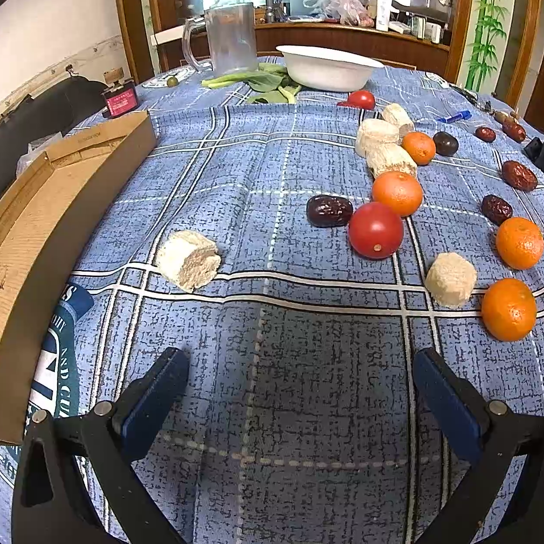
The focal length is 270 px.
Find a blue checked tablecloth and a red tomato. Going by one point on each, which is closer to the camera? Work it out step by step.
Blue checked tablecloth: pixel (237, 174), depth: about 18.6 cm
Red tomato: pixel (375, 231), depth: about 12.7 cm
Comparison: 12.7 < 18.6
Closer to the camera: red tomato
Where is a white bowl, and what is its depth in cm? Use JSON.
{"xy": [328, 68], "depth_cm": 26.0}
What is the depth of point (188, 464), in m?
0.081
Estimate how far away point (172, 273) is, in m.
0.115
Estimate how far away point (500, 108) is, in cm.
36.8
